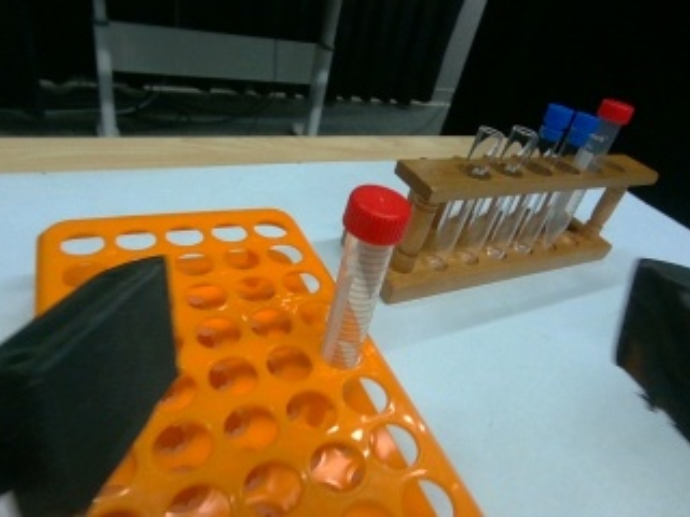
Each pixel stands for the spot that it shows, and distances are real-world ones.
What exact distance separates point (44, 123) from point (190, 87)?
25.65 inches

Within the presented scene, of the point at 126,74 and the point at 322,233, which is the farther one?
the point at 126,74

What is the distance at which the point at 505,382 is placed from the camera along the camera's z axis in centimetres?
26.9

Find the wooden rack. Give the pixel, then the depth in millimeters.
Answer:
(512, 184), 285 millimeters

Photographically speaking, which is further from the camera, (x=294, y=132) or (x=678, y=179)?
(x=294, y=132)

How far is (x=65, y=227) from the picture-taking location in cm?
21.8

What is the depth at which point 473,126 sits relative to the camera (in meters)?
1.481

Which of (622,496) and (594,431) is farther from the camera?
(594,431)

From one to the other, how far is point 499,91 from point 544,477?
4.451 feet

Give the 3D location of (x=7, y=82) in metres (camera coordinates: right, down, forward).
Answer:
(-1.008, -0.525, 1.403)

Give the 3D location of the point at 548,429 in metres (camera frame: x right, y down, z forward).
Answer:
(0.109, 0.092, 0.248)

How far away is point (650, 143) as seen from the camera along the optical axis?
1004 millimetres

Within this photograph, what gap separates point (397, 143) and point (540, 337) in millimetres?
342

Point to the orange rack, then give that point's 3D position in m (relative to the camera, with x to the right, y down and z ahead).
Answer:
[218, 356], at (-0.048, 0.037, 0.179)

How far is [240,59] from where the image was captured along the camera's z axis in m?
1.688

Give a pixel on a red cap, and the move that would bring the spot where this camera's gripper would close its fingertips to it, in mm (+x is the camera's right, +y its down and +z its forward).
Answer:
(378, 216), offset (-1, -21, 35)

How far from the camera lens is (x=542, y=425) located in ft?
0.819

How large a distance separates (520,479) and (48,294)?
0.734 ft

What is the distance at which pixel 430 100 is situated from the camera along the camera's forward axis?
2784mm

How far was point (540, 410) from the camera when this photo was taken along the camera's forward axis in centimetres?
25.8
